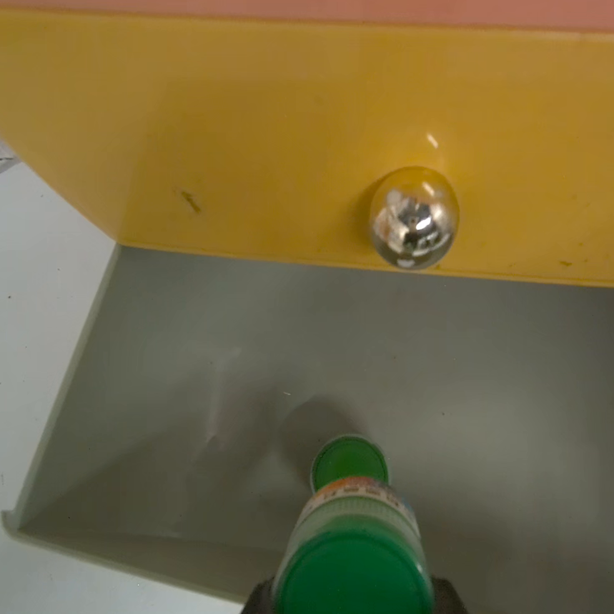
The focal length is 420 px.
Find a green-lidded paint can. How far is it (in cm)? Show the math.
Pixel: (351, 581)
Endpoints: (280, 567), (426, 567)
Apparent size = 426 − 280 = 146 px
True size ≈ 2.9 cm
Distance = focal length × true size / apparent size = 420 × 2.9 / 146 = 8.3 cm
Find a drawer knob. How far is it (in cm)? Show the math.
Pixel: (414, 203)
Endpoints: (370, 218), (458, 218)
Apparent size = 458 − 370 = 88 px
True size ≈ 2.1 cm
Distance = focal length × true size / apparent size = 420 × 2.1 / 88 = 10.0 cm
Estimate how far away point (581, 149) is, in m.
0.087
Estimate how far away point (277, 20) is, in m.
0.071
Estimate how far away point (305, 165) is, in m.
0.101
